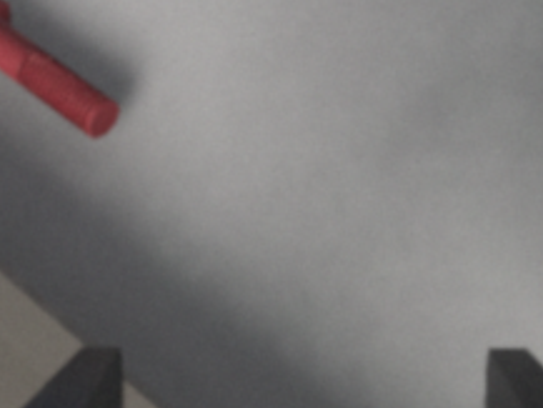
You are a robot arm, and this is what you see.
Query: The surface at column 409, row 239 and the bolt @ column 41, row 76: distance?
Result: 0.072 m
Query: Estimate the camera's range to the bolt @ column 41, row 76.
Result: 0.209 m
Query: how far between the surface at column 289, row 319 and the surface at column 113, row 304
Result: 0.031 m
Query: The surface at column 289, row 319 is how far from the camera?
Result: 0.192 m
